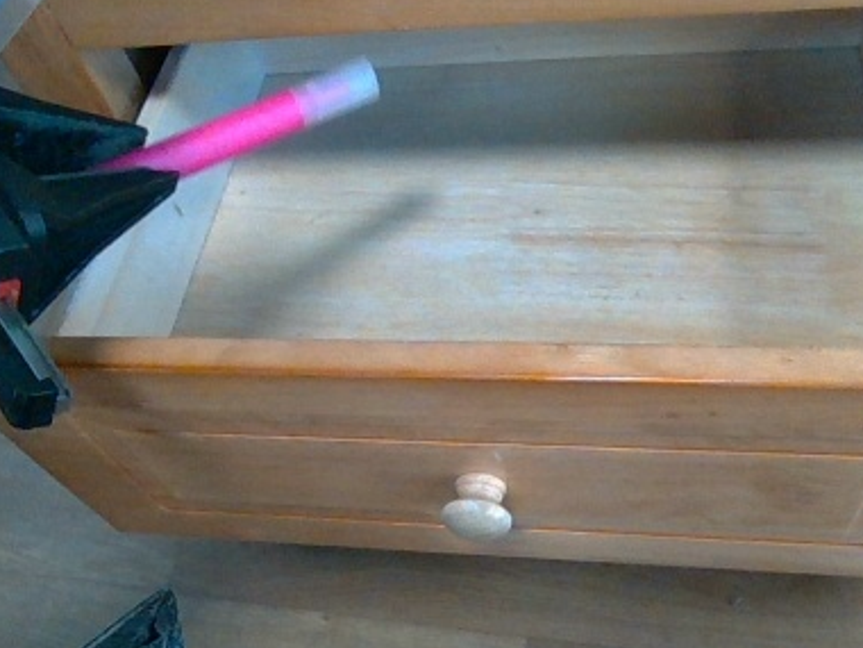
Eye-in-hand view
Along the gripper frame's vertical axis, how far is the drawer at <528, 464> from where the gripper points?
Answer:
101 mm down
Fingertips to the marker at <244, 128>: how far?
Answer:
253 mm
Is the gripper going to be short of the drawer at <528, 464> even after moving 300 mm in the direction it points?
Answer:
No
